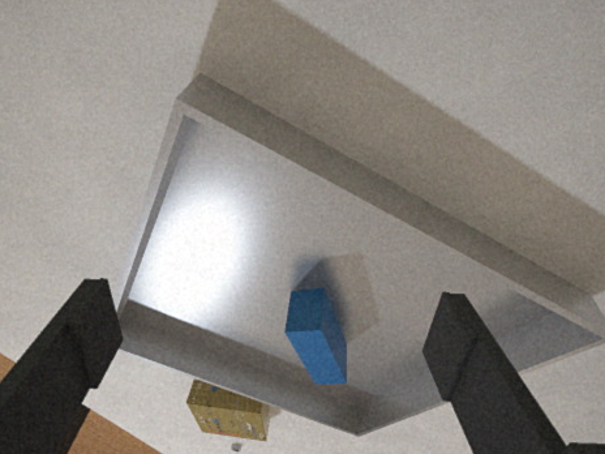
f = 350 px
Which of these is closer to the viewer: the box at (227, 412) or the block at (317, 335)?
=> The block.
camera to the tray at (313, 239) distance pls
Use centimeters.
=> ~21 cm.
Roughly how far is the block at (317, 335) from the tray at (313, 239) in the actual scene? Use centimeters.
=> ~6 cm.
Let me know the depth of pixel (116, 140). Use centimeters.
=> ~18 cm.
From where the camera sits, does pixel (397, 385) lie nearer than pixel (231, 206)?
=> No.
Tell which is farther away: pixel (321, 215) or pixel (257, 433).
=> Pixel (257, 433).
